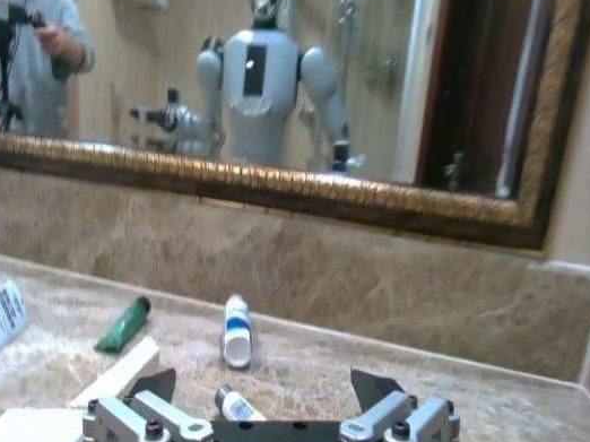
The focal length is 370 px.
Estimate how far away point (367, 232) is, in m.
0.53
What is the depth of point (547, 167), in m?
0.46
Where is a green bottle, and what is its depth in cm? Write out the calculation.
Position in the image: (122, 331)
Opposite edges: (104, 352), (148, 302)
Span in the image = sqrt((148 - 104)^2 + (352 - 302)^2) = 67 px
Real span: about 9.0 cm
Distance = focal length * real span / span in the image = 370 * 9.0 / 67 = 49.7 cm
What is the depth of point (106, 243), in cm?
63.8
